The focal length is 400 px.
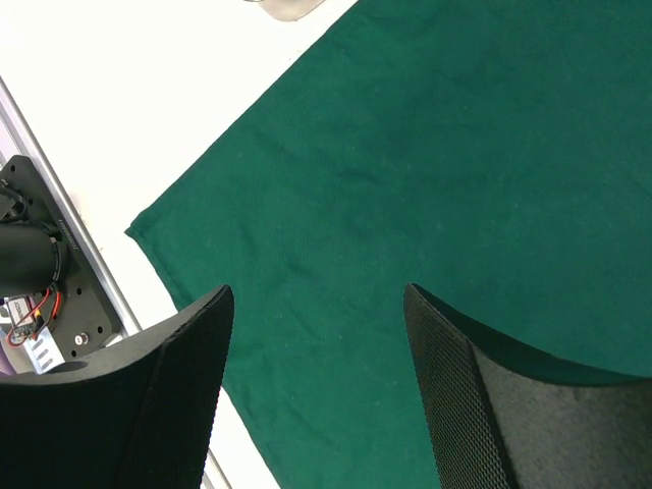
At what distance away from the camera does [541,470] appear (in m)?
0.06

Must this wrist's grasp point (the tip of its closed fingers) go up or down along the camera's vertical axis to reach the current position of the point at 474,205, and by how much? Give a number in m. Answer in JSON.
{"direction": "up", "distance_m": 0.043}

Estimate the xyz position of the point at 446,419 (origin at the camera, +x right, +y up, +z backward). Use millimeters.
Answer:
(33, -47, -103)

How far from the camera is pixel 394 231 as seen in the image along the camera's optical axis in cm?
25.4

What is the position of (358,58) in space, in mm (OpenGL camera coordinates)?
(24, 121, -259)

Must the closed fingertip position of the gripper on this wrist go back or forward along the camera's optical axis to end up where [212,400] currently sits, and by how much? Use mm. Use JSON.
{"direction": "back", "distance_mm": 27}

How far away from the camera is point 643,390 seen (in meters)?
0.04

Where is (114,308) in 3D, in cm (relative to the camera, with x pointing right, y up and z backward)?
(-18.0, -5.7, -34.2)

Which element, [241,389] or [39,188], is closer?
[241,389]

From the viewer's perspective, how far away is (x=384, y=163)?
0.26m

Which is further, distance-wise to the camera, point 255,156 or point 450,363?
point 255,156

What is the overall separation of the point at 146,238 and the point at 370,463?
0.785 ft

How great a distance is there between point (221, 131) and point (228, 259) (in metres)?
0.10

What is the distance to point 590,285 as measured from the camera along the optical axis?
8.56 inches

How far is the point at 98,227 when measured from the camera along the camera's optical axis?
34.8cm

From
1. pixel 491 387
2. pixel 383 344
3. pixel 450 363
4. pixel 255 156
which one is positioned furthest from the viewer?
pixel 255 156

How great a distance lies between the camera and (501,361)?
7.8 centimetres

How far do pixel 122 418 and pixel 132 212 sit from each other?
0.980 feet

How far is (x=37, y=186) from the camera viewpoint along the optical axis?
35.7 centimetres

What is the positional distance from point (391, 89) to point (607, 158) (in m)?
0.13

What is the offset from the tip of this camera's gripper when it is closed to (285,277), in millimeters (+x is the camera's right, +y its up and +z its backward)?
(-24, -5, -132)

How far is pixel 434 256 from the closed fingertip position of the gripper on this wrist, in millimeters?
121

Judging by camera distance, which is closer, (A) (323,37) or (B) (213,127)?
(A) (323,37)

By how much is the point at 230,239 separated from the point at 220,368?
174 millimetres

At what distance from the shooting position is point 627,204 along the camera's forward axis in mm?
210

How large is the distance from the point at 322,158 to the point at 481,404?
213mm

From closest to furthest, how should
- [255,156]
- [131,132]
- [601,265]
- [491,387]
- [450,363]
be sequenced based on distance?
[491,387] → [450,363] → [601,265] → [255,156] → [131,132]
